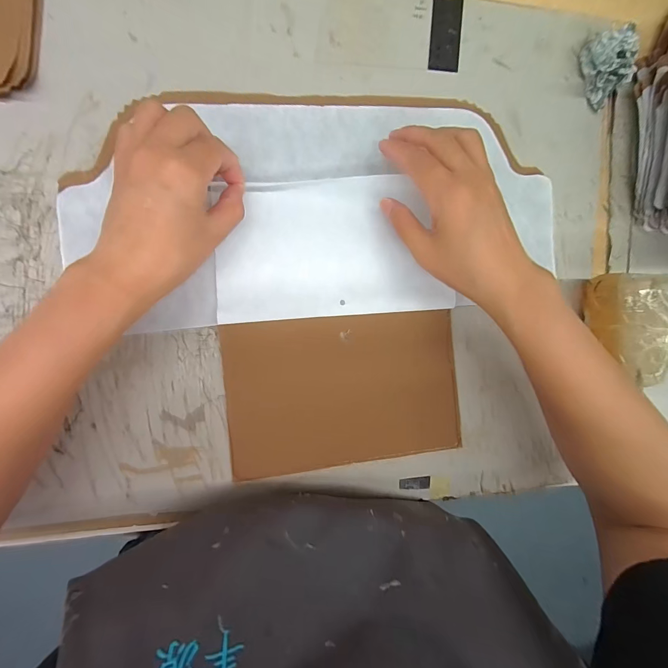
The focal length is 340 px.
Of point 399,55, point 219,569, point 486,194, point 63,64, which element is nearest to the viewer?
point 219,569

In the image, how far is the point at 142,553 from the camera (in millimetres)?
192

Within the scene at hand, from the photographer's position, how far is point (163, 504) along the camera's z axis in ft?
0.908

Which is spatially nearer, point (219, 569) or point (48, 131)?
point (219, 569)

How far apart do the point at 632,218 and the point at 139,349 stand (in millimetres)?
475

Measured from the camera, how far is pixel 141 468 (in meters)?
0.274

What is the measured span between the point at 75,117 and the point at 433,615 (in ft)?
1.375

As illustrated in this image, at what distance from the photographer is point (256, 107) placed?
27.9cm

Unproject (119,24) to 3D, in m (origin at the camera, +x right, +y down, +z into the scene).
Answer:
(-0.165, -0.237, 0.262)

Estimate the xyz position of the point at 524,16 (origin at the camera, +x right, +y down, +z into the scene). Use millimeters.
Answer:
(177, -296, 318)

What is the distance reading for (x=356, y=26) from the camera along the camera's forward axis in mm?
299

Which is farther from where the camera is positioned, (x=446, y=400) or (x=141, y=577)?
(x=446, y=400)

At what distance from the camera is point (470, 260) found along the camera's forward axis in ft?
0.771

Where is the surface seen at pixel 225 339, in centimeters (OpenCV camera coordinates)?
(-9.0, 0.5, 28.1)

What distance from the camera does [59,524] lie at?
0.268 m

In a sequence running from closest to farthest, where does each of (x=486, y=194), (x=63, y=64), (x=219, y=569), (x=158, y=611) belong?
(x=158, y=611)
(x=219, y=569)
(x=486, y=194)
(x=63, y=64)

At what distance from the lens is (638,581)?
0.210 m

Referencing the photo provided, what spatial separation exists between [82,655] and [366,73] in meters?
0.419

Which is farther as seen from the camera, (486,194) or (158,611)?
(486,194)

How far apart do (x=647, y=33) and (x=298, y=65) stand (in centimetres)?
35.1

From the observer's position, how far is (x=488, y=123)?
1.034ft

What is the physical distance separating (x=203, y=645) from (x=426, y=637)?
0.380 ft

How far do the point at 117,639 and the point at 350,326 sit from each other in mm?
233
